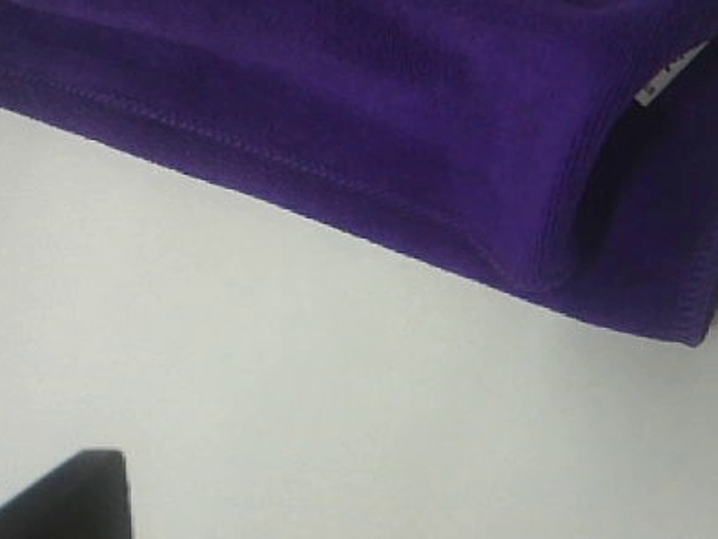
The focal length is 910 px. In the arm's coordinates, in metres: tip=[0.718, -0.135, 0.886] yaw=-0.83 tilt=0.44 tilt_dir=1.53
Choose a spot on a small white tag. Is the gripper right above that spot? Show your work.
Small white tag: pixel (675, 71)
Going straight down, the gripper lands at: (558, 378)
Gap right in the picture ~ 0.025 m
Gap up in the picture ~ 0.073 m
Picture right, in the arm's axes = (cos(yaw), sin(yaw)) = (cos(-0.83), sin(-0.83)) = (0.675, -0.738)
Picture up, in the arm's axes = (-sin(yaw), cos(yaw)) = (0.738, 0.675)
Move = gap right * picture right + gap up * picture up = 0.025 * (0.675, -0.738) + 0.073 * (0.738, 0.675) = (0.071, 0.031) m
Goal = tip + move = (0.718, -0.135) + (0.071, 0.031) = (0.789, -0.104) m
Distance to move = sqrt(0.071**2 + 0.031**2) = 0.077 m
Lined up (within 0.02 m)? 0.077 >= 0.02, so no
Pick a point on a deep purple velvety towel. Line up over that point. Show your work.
Deep purple velvety towel: pixel (303, 71)
Going straight down, the gripper lands at: (558, 378)
Gap right in the picture ~ -0.065 m
Gap up in the picture ~ 0.076 m
Picture right, in the arm's axes = (cos(yaw), sin(yaw)) = (cos(-0.83), sin(-0.83)) = (0.675, -0.738)
Picture up, in the arm's axes = (-sin(yaw), cos(yaw)) = (0.738, 0.675)
Move = gap right * picture right + gap up * picture up = -0.065 * (0.675, -0.738) + 0.076 * (0.738, 0.675) = (0.012, 0.099) m
Goal = tip + move = (0.718, -0.135) + (0.012, 0.099) = (0.730, -0.036) m
Distance to move = sqrt(0.012**2 + 0.099**2) = 0.100 m
Already lined up (within 0.02 m)? 0.100 >= 0.02, so no
